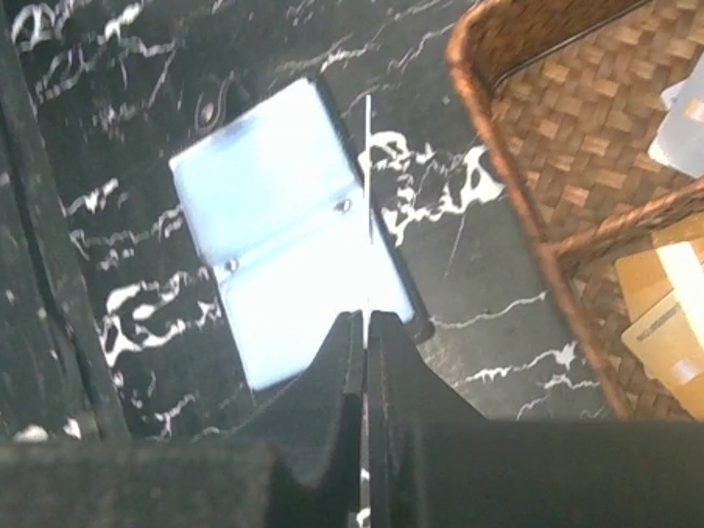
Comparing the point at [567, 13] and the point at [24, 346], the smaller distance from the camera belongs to the point at [567, 13].
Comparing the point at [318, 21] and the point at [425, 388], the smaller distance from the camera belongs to the point at [425, 388].
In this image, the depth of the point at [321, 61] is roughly 0.363 meters.
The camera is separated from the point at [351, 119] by 0.355 meters.
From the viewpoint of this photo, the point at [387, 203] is 0.344 meters away.
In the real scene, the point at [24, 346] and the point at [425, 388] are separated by 0.402 meters, point to point.
